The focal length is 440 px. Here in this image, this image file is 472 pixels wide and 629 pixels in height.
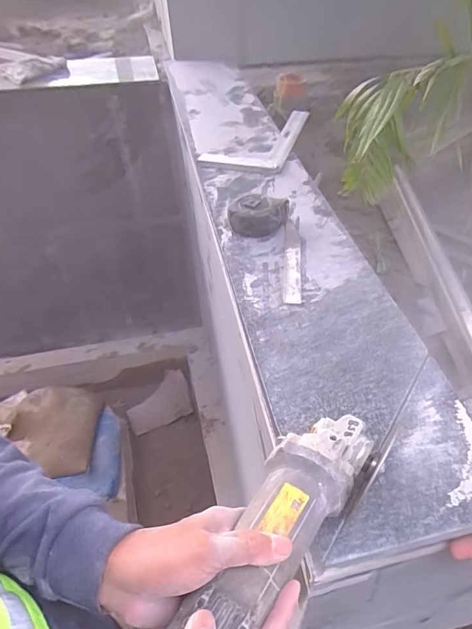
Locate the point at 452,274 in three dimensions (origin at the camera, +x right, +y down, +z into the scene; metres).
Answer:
(0.376, -0.064, 0.743)

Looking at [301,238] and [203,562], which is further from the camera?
[301,238]

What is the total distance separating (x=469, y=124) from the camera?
1.045 m

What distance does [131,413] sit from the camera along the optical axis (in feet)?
6.572

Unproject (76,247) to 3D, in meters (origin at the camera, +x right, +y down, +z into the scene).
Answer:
(-0.557, -0.216, 1.691)

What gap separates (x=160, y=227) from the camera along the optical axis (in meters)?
1.698

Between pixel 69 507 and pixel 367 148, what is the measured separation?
2.288ft

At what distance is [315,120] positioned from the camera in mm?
1377

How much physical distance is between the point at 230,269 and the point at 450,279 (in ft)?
1.219

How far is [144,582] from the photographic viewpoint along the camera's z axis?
26.6 centimetres

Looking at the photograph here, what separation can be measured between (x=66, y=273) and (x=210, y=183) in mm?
1061

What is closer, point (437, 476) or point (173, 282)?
point (437, 476)

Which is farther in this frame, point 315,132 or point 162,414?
point 162,414

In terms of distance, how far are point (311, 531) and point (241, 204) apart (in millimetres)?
548

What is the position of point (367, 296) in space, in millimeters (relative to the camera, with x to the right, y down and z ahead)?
(186, -20, 608)

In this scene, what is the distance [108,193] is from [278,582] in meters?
1.488

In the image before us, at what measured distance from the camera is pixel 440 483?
0.386 m

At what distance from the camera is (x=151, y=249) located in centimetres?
175.7

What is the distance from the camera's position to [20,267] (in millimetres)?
1756

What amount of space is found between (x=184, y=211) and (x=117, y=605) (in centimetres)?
149.1

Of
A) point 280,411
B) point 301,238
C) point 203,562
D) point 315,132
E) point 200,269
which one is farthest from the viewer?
point 200,269

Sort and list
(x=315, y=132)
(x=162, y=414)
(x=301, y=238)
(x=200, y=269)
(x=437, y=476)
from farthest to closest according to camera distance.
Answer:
(x=162, y=414)
(x=200, y=269)
(x=315, y=132)
(x=301, y=238)
(x=437, y=476)

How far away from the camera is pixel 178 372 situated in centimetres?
203.7
